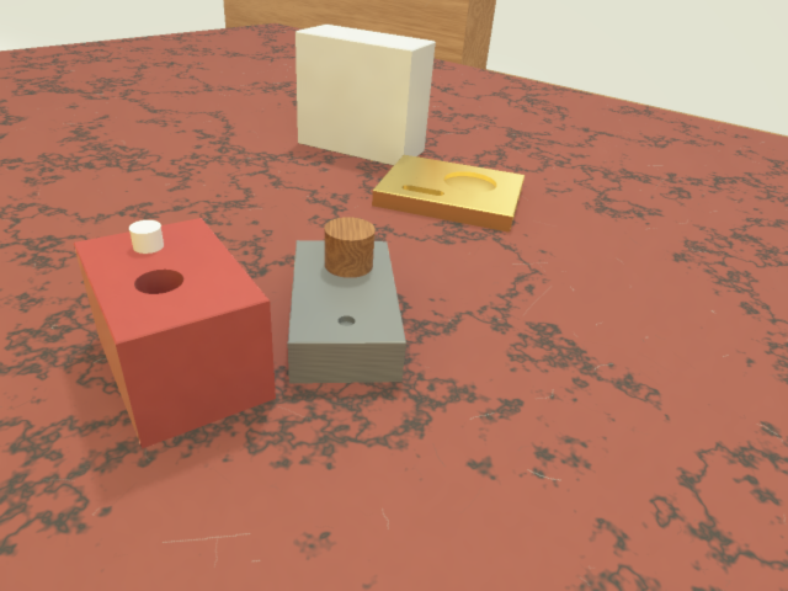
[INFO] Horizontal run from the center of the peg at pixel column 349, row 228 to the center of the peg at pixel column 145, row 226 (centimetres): 9
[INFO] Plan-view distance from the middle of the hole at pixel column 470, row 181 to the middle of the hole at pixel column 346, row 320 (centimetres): 20
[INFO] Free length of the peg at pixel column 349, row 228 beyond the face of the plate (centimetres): 2
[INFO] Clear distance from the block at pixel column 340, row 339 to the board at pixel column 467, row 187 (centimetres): 8
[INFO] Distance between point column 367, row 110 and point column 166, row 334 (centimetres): 30
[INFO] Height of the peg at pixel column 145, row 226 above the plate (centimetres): 1
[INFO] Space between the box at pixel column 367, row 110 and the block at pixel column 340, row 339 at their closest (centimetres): 17
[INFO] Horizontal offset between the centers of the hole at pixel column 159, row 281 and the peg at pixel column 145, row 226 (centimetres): 3
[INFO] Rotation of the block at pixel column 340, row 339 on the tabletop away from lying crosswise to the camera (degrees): 84
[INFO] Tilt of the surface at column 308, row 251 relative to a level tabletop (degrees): 0
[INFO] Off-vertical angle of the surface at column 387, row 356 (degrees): 0
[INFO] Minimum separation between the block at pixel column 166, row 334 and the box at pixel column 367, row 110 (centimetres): 23
